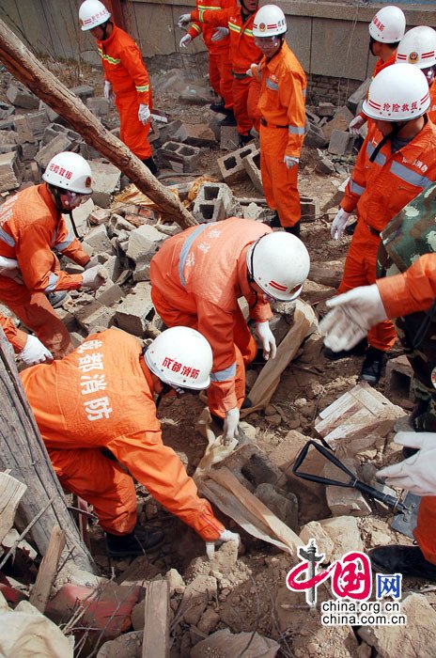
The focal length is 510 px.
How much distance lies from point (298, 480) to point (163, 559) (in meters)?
1.16

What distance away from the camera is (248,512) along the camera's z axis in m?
3.38

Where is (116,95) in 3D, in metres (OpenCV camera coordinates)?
(-1.50, -3.44, 7.59)

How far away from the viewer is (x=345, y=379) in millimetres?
4711

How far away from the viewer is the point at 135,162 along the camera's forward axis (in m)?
4.46

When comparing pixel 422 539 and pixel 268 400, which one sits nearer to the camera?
pixel 422 539

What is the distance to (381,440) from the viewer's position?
12.2 ft

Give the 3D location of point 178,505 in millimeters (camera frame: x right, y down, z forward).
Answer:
(-233, 1026, 2996)

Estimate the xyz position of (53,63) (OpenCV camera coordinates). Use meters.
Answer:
(-4.41, -7.10, 13.77)

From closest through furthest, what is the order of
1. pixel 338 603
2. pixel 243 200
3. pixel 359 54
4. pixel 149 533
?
pixel 338 603
pixel 149 533
pixel 243 200
pixel 359 54

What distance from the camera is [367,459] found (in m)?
3.63

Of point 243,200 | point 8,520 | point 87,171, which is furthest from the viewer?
point 243,200

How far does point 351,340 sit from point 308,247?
411 cm

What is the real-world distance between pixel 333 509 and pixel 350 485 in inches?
7.6

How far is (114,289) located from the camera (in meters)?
5.69

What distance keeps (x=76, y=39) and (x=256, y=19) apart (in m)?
9.94

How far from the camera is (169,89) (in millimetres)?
11672

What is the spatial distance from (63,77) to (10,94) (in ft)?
6.81

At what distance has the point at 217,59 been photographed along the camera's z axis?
912 cm

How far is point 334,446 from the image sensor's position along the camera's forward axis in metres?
3.79

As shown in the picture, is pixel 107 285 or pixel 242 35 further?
pixel 242 35

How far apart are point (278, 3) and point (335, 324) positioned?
28.3 feet

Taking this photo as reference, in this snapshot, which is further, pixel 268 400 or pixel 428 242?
pixel 268 400
